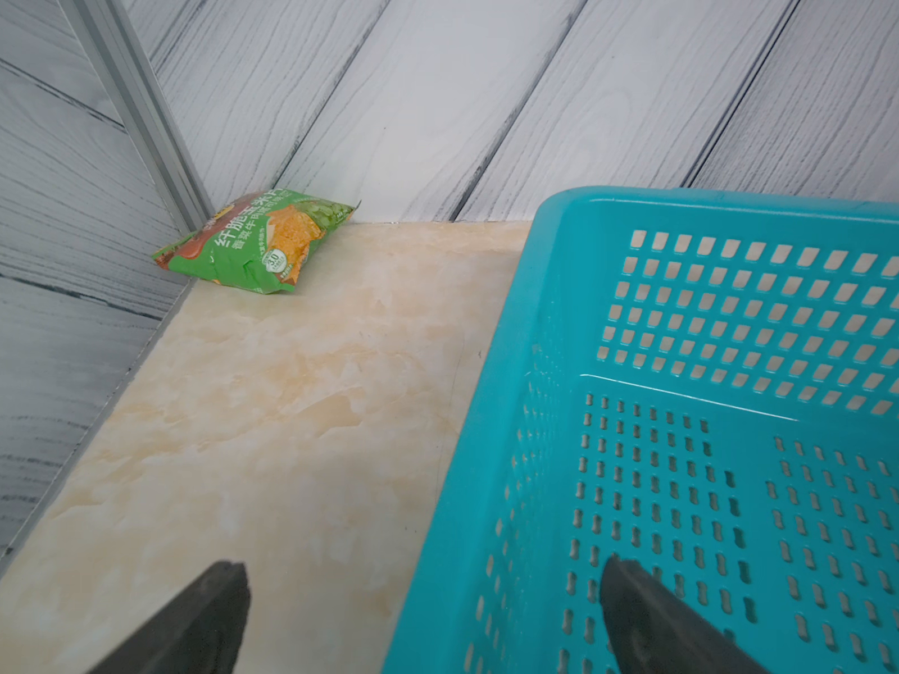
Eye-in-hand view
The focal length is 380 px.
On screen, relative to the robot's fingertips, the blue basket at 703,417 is higher.
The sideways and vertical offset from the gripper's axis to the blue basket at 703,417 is 16.6 cm to the right and 3.8 cm down.
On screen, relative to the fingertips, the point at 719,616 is lower.
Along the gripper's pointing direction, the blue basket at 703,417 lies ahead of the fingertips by 11.2 cm.
